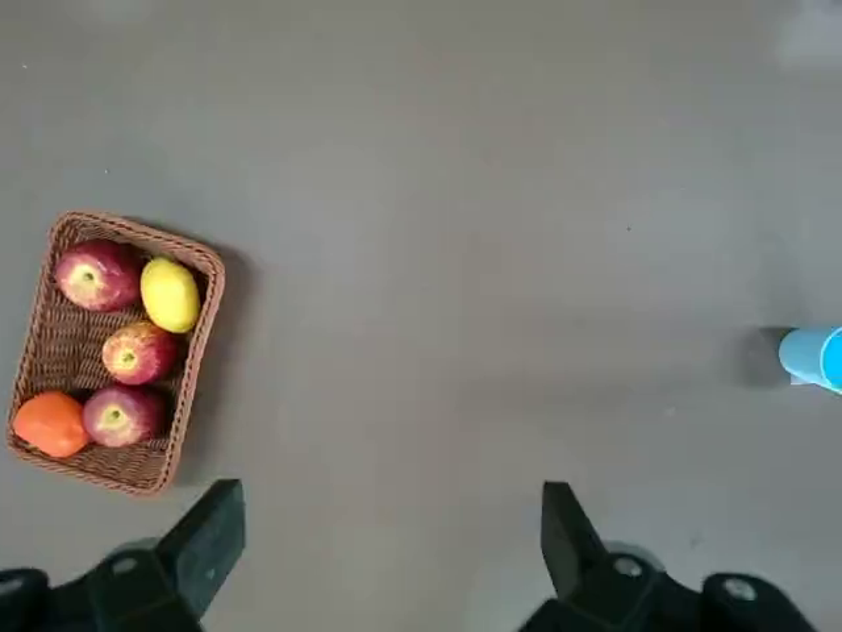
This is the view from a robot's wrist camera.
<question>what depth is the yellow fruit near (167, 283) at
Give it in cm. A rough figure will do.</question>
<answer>56 centimetres</answer>
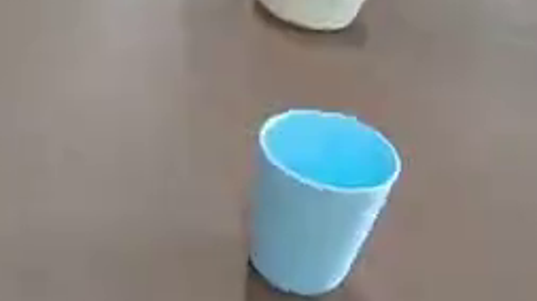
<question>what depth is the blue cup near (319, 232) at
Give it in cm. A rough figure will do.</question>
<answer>44 centimetres</answer>
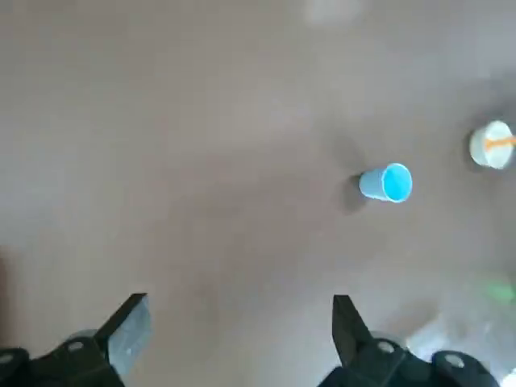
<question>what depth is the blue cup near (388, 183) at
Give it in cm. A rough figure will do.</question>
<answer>65 centimetres</answer>
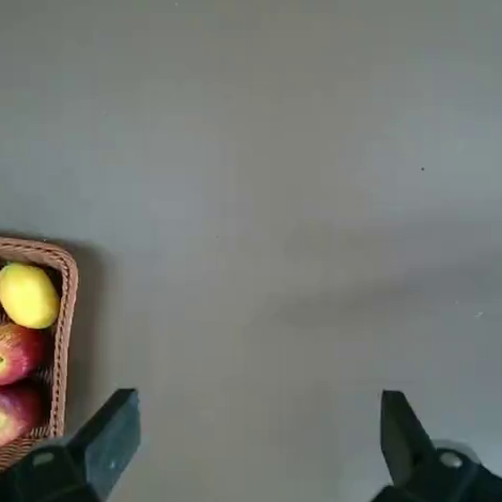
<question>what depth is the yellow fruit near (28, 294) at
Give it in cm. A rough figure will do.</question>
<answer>49 centimetres</answer>
